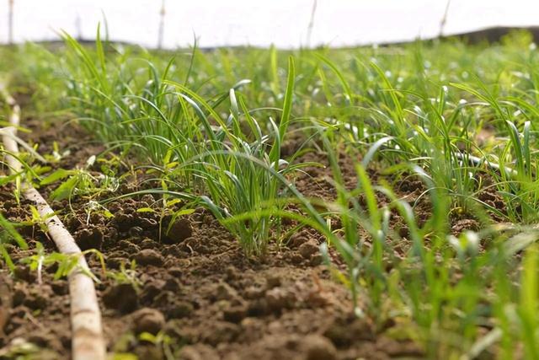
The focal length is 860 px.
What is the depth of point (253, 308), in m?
0.474
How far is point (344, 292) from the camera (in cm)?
47.8
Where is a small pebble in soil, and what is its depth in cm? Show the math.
Location: (121, 298)
Opposite edges: (103, 295), (137, 300)
Size in pixels = √((137 - 103)² + (300 - 295)²) = 34 px
Actual size ≈ 2.0 cm
Depth = focal length · actual size / size in pixels = 860 · 2.0 / 34 = 50.6 cm
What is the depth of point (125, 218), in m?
0.606
